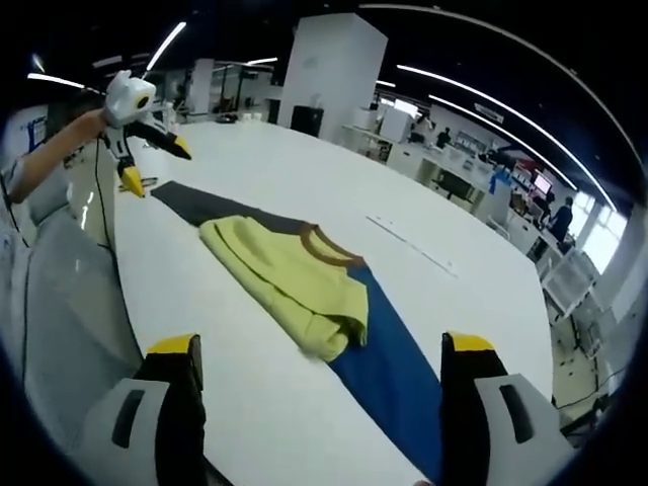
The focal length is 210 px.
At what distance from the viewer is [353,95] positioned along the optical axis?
8.511ft

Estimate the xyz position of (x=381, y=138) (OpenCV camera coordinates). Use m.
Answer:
(0.689, -1.198, 2.178)

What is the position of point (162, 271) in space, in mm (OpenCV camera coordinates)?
(-264, 48, 284)

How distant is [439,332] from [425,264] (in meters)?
0.183

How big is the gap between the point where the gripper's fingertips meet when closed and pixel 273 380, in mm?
150

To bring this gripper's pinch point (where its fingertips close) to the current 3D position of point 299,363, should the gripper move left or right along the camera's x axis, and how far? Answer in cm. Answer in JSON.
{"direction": "left", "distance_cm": 3.8}

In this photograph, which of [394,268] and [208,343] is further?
[394,268]

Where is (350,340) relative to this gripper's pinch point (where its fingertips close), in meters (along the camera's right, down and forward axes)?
(0.030, 0.080, 0.145)

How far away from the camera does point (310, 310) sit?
29.8cm

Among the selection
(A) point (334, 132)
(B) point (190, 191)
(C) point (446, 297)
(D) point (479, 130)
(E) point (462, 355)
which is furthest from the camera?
(D) point (479, 130)

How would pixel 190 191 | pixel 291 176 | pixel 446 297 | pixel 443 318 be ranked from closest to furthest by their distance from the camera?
pixel 443 318 < pixel 446 297 < pixel 190 191 < pixel 291 176

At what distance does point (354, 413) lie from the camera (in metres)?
0.192

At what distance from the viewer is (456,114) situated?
4.594 metres

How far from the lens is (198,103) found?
4.238 metres

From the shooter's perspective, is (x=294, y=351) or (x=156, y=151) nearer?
(x=294, y=351)

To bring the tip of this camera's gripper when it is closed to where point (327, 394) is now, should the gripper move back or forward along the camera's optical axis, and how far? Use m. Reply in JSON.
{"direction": "forward", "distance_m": 0.081}

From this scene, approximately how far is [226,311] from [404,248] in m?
0.405

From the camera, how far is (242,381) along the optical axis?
19.9cm

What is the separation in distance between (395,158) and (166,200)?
2.278 meters

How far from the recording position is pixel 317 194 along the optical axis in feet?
1.990

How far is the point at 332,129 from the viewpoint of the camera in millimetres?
2712

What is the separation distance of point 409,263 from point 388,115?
89.96 inches

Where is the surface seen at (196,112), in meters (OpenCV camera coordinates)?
(-3.425, -3.592, 4.380)

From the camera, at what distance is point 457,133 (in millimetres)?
4843

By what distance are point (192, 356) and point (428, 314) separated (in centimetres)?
37.1

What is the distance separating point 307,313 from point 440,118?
7.045 m

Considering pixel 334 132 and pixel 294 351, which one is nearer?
pixel 294 351
